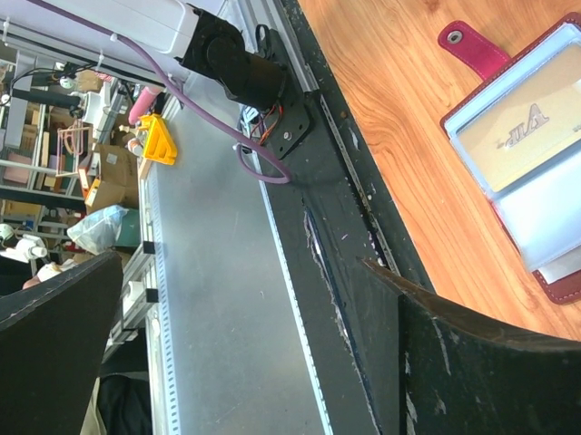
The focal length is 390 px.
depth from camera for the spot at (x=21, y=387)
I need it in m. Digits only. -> 0.079
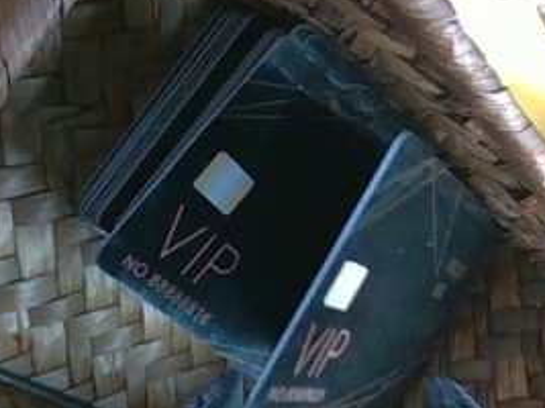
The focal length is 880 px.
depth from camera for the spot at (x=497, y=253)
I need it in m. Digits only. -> 0.221
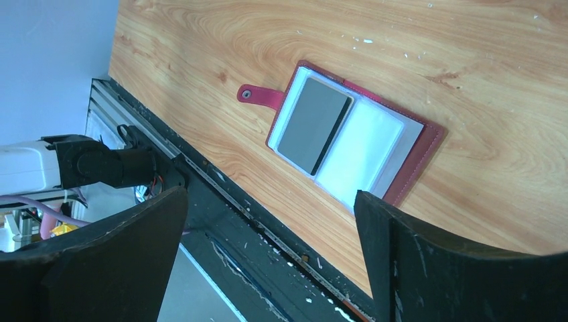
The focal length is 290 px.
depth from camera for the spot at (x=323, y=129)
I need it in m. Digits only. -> 0.282
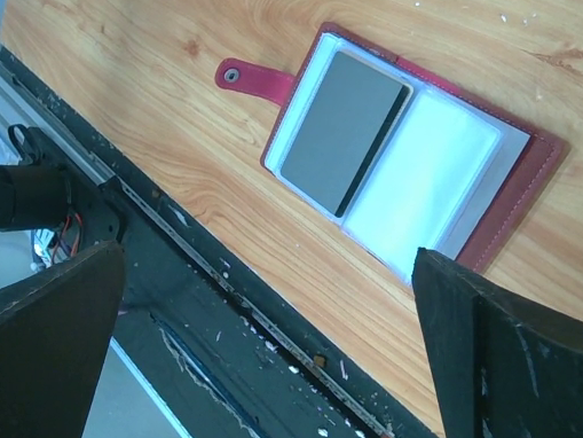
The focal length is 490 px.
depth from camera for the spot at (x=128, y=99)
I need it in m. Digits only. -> 0.432
